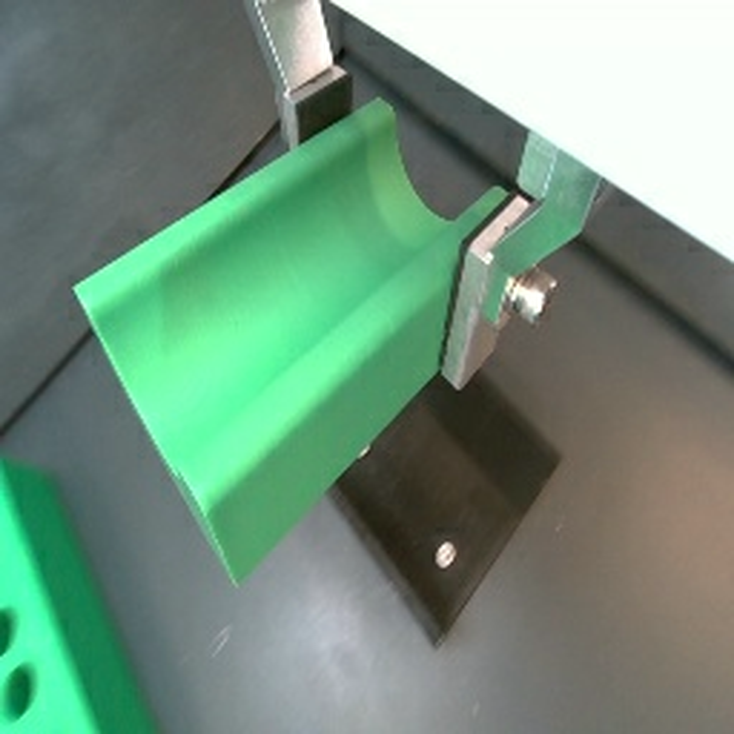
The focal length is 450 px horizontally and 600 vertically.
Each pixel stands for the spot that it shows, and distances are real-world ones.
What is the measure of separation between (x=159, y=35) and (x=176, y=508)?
0.29 metres

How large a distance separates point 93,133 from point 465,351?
14.30 inches

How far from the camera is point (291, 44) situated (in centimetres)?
13.8

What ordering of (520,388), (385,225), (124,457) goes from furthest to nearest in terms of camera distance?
(124,457) > (520,388) > (385,225)

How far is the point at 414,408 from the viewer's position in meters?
0.31

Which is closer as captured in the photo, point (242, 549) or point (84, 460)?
point (242, 549)

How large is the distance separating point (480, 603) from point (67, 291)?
36.9 cm

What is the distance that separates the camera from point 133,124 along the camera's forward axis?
36.9 cm

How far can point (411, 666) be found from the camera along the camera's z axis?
27.2 centimetres

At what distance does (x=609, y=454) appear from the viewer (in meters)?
0.29

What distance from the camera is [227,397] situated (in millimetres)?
115

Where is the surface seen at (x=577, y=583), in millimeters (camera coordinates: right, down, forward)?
(132, 96, 268)

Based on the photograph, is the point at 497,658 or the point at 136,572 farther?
the point at 136,572

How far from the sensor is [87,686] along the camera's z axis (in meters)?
0.26

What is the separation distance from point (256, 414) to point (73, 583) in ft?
0.95

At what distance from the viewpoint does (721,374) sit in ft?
0.94

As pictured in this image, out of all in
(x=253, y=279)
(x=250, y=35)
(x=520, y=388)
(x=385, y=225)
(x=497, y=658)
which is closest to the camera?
(x=253, y=279)

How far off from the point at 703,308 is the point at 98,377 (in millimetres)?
452

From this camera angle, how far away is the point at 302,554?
303 mm

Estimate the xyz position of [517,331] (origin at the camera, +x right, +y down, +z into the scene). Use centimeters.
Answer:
(11.4, -2.1, 32.1)

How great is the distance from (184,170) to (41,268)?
130 mm

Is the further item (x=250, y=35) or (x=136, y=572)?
(x=250, y=35)

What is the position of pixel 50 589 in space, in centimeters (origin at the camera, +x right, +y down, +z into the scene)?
(-19.6, 10.5, 28.3)
